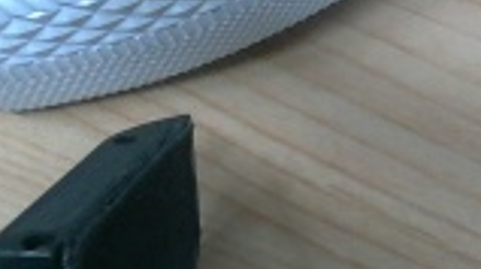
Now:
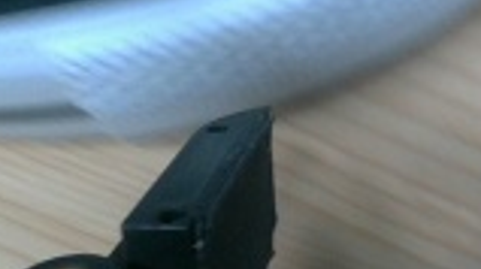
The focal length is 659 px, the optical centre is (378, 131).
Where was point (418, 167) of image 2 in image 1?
[337, 148]
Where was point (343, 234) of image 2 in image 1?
[246, 221]
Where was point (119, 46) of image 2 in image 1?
out of view
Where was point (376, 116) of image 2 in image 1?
[294, 89]
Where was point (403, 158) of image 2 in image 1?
[321, 137]
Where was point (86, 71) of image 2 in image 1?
out of view
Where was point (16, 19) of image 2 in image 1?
out of view
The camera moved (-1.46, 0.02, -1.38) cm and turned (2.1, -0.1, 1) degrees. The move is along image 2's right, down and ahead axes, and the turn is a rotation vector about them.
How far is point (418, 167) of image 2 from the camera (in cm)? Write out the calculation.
Match in image 1: (337, 148)
Lens distortion: small
With the camera's turn undone = (337, 148) rotated by (-2.1, 0.1, -1) degrees = (339, 173)
Shift in x = 339 - 418 = -79 px
Pixels from centre = 339 - 378 = -39 px
Depth = (focal length * move right - pixels from centre * move ahead) / shift = (659 * (-1.46) - (-39) * (-1.38)) / (-79) = (-962.14 - 53.82) / (-79) = -1015.96 / (-79) = 12.9 cm
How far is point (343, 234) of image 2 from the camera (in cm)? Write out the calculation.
Match in image 1: (246, 221)
Lens distortion: small
With the camera's turn undone = (246, 221) rotated by (-2.1, 0.1, -1) degrees = (248, 248)
Shift in x = 248 - 343 = -95 px
Pixels from centre = 248 - 378 = -130 px
Depth = (focal length * move right - pixels from centre * move ahead) / shift = (659 * (-1.46) - (-130) * (-1.38)) / (-95) = (-962.14 - 179.4) / (-95) = -1141.54 / (-95) = 12.0 cm
